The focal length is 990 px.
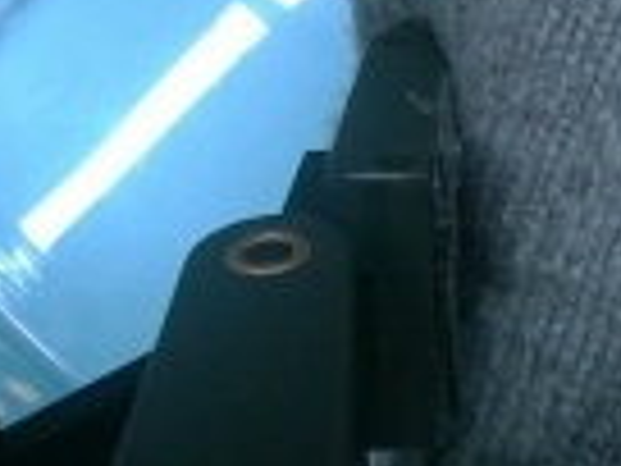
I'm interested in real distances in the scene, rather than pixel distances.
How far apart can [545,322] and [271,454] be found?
0.119 ft

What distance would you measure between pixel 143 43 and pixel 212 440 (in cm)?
20.8

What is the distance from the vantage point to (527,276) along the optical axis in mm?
89

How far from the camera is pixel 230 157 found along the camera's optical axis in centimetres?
25.0

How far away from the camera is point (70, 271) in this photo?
0.256 meters

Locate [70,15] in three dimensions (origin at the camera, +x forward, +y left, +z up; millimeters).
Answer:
(262, 59, 55)

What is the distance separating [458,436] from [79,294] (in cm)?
17.5

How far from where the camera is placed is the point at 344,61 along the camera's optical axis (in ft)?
0.810

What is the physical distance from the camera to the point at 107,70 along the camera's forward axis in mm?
259

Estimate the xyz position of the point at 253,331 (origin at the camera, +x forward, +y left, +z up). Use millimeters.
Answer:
(71, 3, -6)

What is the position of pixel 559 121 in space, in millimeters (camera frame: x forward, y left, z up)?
(87, -22, 10)

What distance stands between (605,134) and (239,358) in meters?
0.038

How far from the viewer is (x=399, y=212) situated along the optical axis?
0.267ft

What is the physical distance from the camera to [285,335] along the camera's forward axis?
0.070m

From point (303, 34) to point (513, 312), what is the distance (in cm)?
17.1

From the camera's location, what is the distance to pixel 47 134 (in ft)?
0.856

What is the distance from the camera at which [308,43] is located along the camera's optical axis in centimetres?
24.9
